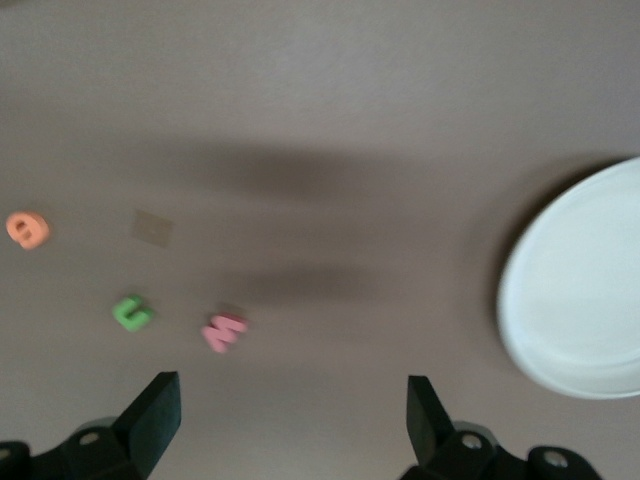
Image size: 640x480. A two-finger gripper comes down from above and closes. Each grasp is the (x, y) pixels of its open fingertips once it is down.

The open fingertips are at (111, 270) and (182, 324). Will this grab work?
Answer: No

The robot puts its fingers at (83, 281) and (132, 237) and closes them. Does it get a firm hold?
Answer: No

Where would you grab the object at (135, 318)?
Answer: [[117, 326], [151, 297]]

